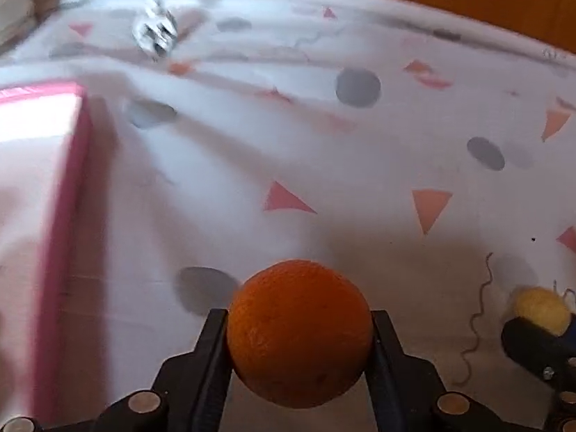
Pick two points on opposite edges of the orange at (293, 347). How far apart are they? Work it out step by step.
Real size ≈ 3.8 cm
Edge pixels: (275, 403), (321, 265)
Apparent size = sqrt((321 - 275)^2 + (403 - 265)^2) = 145 px
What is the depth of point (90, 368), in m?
0.136
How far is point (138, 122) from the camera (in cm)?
23.3
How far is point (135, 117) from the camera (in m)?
0.235
